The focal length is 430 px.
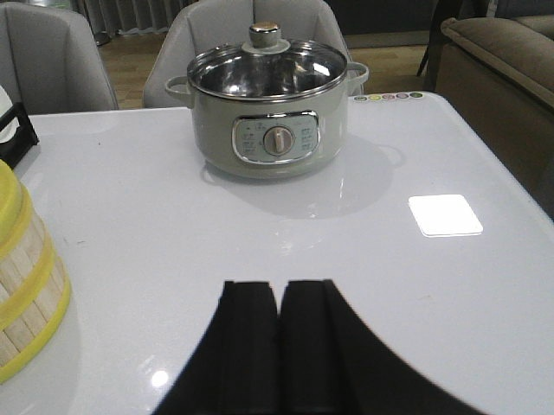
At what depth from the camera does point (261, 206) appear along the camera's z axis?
0.594 meters

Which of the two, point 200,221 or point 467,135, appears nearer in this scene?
point 200,221

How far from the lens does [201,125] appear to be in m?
0.610

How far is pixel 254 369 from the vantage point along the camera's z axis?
0.269 ft

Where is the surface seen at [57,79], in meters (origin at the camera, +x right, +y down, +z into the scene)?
(-0.469, -0.257, 0.930)

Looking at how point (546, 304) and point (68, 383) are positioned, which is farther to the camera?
point (546, 304)

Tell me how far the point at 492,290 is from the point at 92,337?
0.420 metres

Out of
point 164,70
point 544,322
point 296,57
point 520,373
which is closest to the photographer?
point 520,373

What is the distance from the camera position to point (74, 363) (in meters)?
0.411

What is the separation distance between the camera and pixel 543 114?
1.100 m

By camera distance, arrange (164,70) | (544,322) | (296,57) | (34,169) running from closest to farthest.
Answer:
(544,322)
(296,57)
(34,169)
(164,70)

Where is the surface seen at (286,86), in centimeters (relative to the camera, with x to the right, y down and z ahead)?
(1.6, -15.6, 59.9)

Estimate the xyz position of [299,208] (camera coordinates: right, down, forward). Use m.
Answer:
(0.034, 0.015, 0.585)

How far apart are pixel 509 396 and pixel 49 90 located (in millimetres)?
988

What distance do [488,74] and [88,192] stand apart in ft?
4.005

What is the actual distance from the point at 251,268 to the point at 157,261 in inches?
4.59

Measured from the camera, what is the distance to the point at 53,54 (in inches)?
36.04

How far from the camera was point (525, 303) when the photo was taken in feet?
1.465

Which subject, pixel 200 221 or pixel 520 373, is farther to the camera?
pixel 200 221

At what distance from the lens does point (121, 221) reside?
1.900 feet

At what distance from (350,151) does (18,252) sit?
0.490 meters

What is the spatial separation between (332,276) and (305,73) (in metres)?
0.303

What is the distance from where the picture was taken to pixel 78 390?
1.277 feet
